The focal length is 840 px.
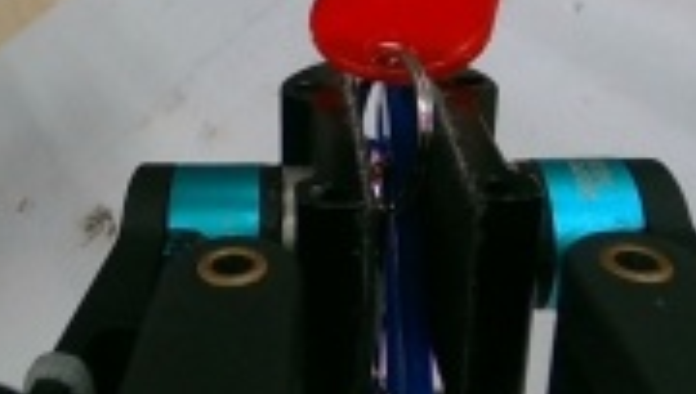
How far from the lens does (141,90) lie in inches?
18.38

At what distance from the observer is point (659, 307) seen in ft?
0.217

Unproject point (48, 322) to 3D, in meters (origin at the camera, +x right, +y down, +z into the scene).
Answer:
(-0.143, 0.059, 0.401)

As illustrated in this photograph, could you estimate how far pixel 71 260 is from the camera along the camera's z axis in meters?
0.416

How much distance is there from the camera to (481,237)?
0.078 metres

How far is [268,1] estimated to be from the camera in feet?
1.568

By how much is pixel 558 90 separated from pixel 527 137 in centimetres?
2.9

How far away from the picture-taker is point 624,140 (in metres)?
0.373

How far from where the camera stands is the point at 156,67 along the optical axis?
0.474m

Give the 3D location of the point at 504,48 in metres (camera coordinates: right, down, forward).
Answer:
(0.077, -0.074, 0.417)

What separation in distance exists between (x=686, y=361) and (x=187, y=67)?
16.94 inches

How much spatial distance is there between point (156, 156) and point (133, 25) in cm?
10.8

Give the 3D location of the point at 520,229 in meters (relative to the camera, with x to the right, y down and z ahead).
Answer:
(0.015, 0.003, 0.078)

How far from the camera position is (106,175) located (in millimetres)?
440

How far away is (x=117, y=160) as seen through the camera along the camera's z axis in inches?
17.49
